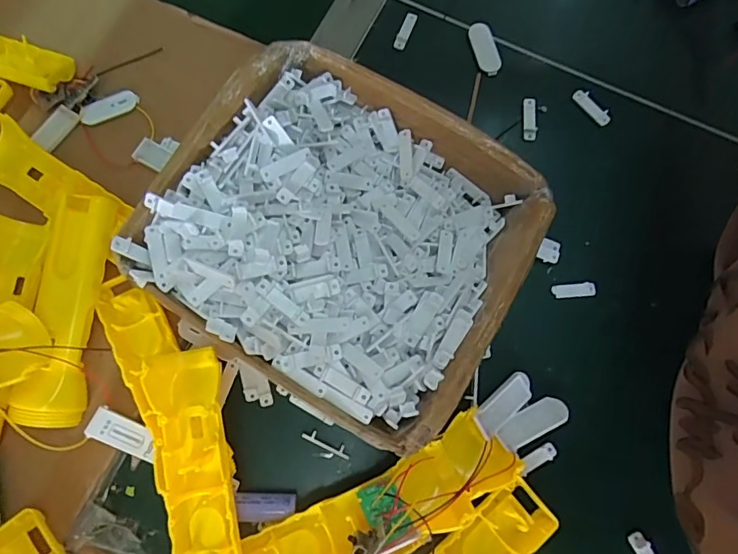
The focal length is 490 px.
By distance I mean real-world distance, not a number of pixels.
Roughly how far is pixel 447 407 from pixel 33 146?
1.205 ft

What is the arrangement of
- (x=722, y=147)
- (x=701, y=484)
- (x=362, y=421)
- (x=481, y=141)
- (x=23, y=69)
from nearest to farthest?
(x=701, y=484) → (x=362, y=421) → (x=481, y=141) → (x=23, y=69) → (x=722, y=147)

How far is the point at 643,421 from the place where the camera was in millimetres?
372

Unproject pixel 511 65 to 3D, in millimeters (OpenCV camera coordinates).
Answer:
(122, -184, 436)

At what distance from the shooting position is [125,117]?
1.304ft

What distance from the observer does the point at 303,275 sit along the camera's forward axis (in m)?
0.30

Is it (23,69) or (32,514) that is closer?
(32,514)

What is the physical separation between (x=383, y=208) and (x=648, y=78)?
0.28 meters

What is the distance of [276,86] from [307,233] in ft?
0.35

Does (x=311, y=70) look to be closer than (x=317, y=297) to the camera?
No

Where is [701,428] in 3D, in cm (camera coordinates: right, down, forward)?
(17.8, 8.2, 27.6)

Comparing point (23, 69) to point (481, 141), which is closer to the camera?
point (481, 141)

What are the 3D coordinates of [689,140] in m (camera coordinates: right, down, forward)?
(0.268, -0.115, 0.434)

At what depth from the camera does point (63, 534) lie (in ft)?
1.03

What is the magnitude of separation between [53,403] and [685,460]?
0.38 m

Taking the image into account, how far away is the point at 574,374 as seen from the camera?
378 millimetres

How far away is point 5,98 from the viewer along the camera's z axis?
38.9cm

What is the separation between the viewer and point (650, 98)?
43.3 centimetres

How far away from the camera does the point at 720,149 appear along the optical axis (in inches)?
17.01

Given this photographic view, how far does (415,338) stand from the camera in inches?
11.99

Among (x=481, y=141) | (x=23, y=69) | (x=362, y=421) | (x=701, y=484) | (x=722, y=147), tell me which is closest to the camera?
(x=701, y=484)

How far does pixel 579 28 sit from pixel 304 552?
1.629ft

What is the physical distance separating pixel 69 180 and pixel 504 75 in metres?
0.37
